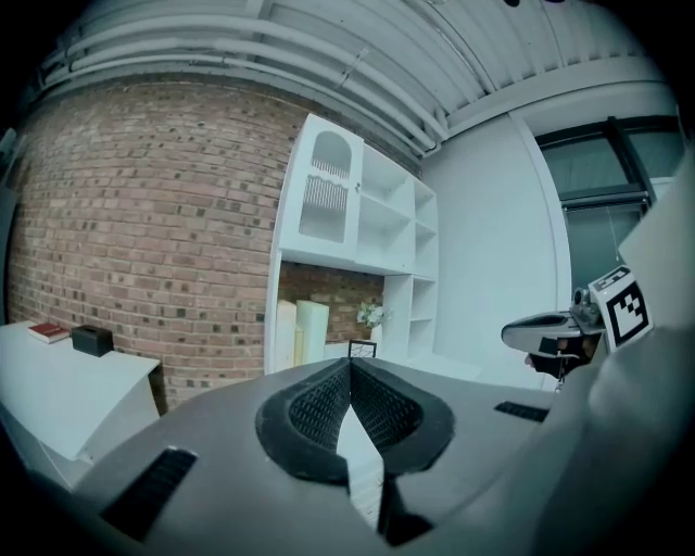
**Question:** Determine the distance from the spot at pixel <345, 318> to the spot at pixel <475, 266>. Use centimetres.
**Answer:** 104.1 cm

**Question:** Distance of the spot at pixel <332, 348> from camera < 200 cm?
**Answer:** Yes

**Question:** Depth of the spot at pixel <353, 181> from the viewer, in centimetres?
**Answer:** 65.7 cm

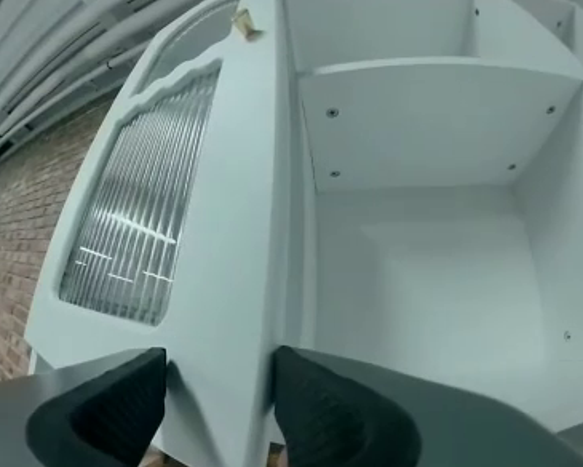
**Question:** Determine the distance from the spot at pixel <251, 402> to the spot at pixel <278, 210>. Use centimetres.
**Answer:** 8.6 cm

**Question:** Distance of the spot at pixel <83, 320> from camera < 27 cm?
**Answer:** Yes

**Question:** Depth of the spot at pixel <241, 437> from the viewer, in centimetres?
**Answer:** 8.0 cm

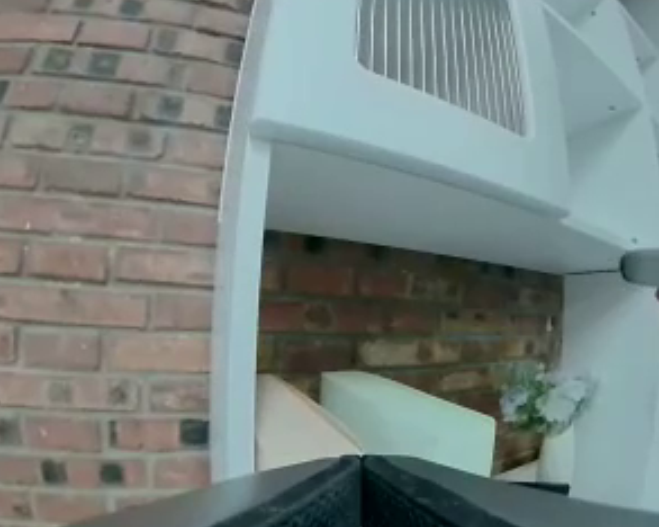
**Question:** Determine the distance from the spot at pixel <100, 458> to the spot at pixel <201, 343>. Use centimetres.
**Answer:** 22.0 cm

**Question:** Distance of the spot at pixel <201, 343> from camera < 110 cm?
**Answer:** Yes

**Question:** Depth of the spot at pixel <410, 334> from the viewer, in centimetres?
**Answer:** 58.1 cm

